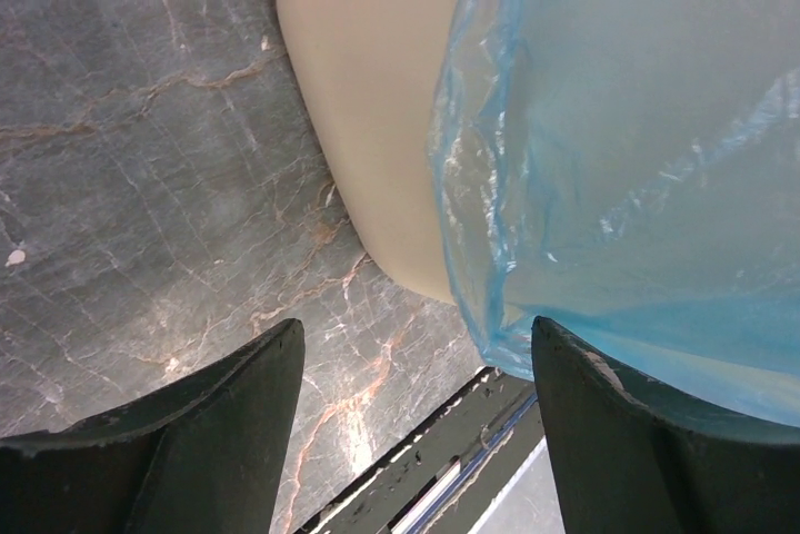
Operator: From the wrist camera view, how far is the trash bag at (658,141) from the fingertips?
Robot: Around 8.5 cm.
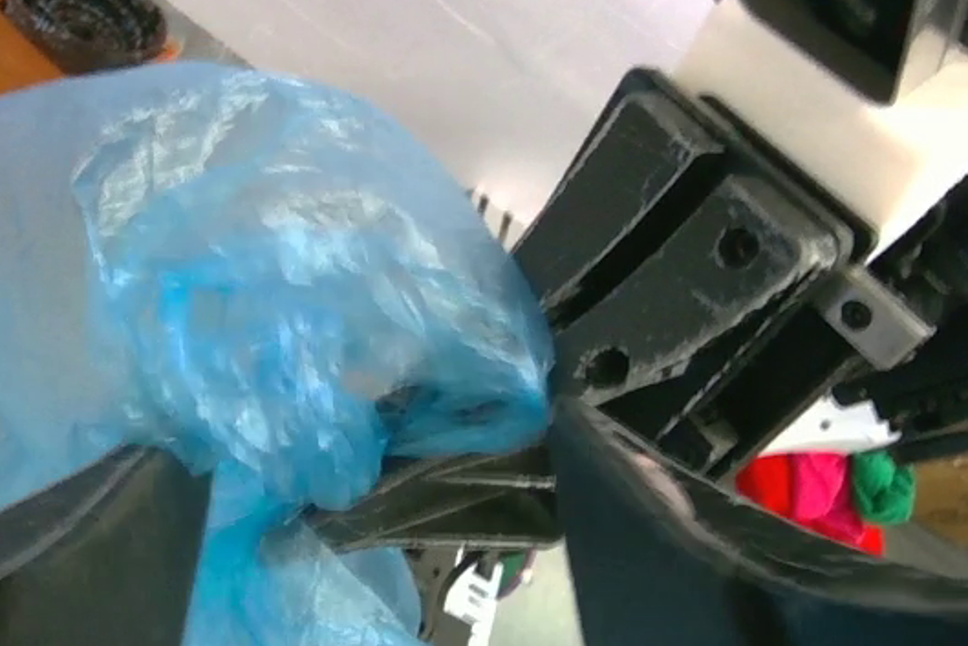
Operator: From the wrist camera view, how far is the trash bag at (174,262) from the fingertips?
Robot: Around 4.9 cm.
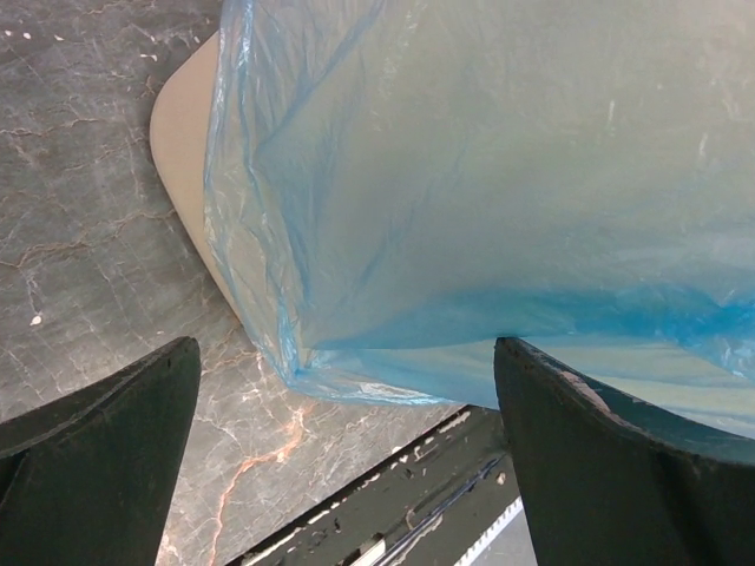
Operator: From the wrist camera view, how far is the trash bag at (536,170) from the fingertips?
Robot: Around 7.2 cm.
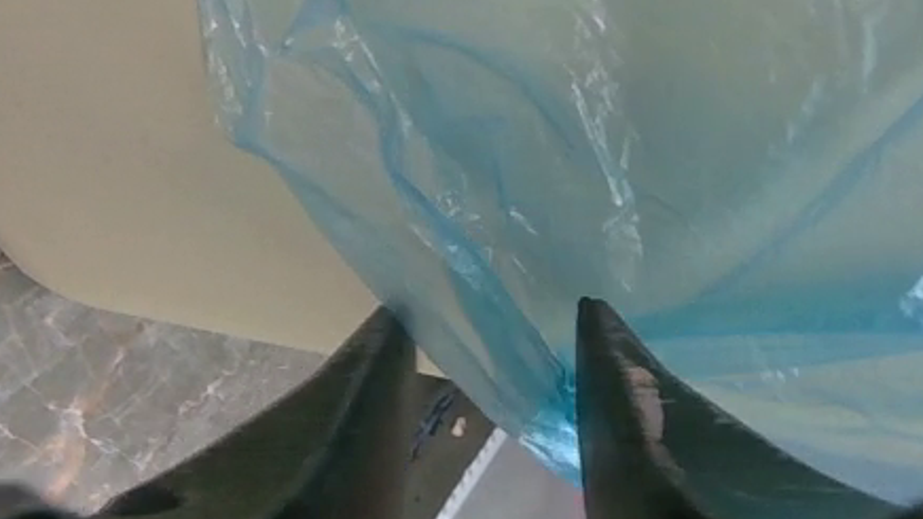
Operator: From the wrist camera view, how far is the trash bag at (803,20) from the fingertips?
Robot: Around 7.2 cm.
